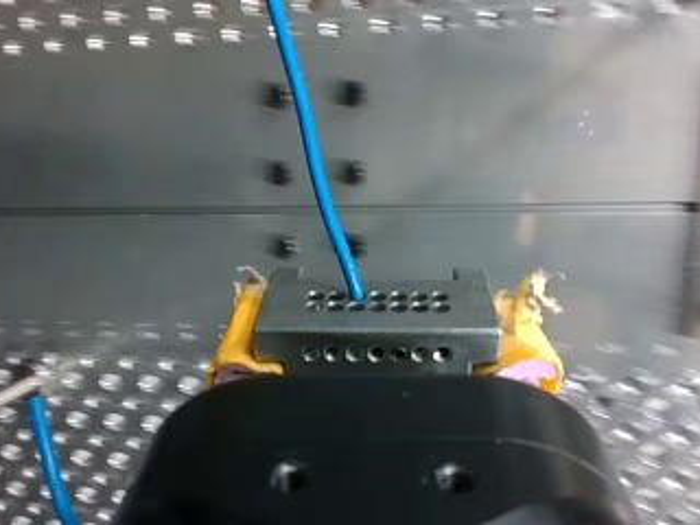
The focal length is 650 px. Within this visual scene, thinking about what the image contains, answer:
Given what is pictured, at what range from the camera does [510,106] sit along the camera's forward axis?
0.245 m

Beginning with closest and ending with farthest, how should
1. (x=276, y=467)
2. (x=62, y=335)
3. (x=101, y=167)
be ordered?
(x=276, y=467)
(x=101, y=167)
(x=62, y=335)

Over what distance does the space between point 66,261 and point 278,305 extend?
216 mm

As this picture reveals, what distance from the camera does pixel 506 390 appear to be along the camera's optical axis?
0.084 metres

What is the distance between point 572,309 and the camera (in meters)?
0.255

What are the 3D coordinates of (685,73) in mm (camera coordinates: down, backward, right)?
(-67, -229, 118)

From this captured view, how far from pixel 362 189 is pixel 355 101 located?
0.112 feet

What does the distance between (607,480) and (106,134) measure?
0.262m

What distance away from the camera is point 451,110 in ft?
0.821

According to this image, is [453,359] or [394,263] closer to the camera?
[453,359]

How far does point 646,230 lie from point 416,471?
0.664ft

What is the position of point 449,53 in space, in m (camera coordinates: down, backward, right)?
(-0.078, -0.246, 0.037)

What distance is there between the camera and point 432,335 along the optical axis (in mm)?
112

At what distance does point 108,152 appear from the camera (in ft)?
0.943

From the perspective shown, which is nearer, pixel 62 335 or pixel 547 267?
pixel 547 267

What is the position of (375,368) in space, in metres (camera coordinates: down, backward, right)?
(0.019, -0.116, 0.004)

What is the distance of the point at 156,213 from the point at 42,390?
0.110m

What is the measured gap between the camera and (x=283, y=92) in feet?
0.866

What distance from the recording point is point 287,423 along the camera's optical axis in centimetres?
8.0

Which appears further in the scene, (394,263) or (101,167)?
(101,167)

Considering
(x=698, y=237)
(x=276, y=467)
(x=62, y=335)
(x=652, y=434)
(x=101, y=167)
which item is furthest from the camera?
(x=62, y=335)

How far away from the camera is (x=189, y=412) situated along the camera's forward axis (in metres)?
0.084

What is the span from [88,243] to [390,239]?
0.451ft
